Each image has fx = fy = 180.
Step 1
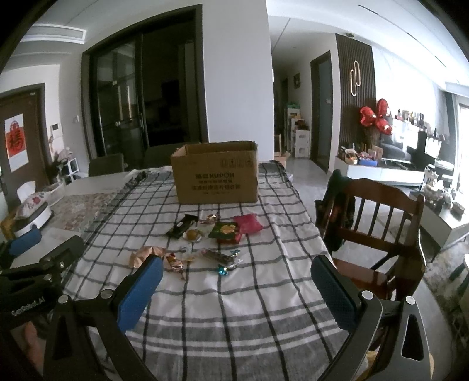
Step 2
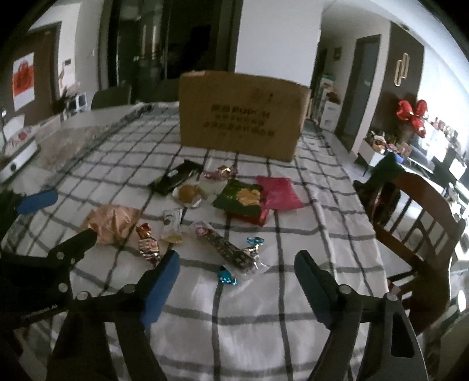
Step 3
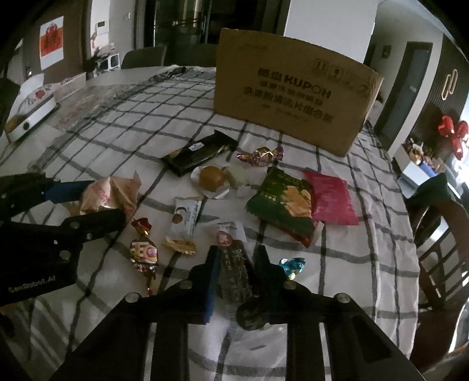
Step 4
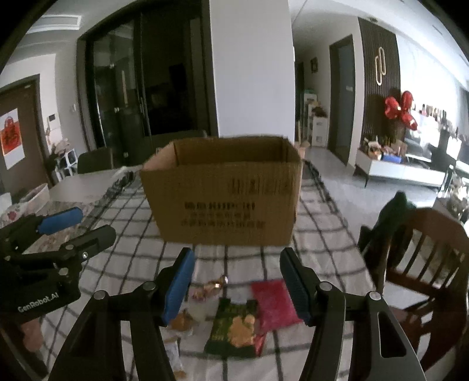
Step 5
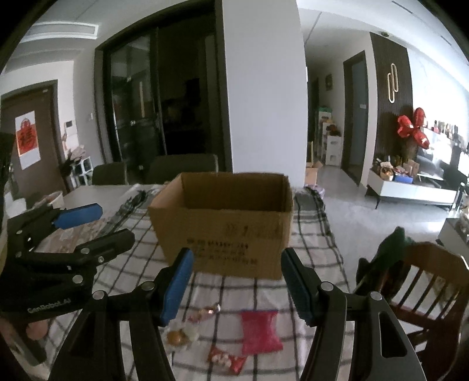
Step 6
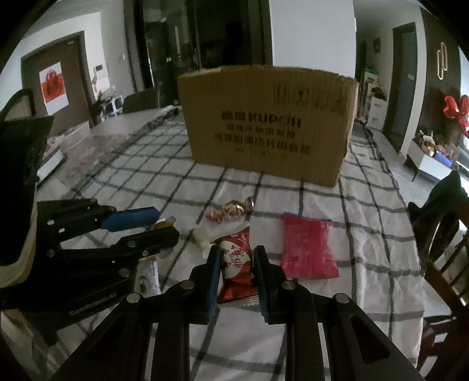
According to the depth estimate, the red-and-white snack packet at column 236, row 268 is 4.0 in from the camera.
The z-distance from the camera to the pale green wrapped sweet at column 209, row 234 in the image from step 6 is 7.2 in.
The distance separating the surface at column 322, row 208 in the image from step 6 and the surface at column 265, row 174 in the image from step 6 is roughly 3.8 in.
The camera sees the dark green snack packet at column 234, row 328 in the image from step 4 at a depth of 6.3 in.
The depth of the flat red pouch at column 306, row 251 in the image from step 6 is 5.8 in.
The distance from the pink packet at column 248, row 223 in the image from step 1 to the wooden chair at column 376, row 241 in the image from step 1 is 18.0 in.
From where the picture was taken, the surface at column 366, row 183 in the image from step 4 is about 73.6 in away.
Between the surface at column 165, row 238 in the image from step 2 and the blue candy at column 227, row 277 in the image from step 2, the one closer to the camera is the blue candy at column 227, row 277 in the image from step 2.
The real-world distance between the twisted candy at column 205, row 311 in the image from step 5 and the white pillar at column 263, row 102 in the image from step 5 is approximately 52.0 in.
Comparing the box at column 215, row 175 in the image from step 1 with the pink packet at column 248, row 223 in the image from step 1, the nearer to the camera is the pink packet.
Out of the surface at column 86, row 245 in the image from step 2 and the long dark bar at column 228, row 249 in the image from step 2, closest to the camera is the surface at column 86, row 245 in the image from step 2.
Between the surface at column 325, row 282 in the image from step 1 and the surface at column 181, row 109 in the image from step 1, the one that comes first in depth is the surface at column 325, row 282 in the image from step 1.
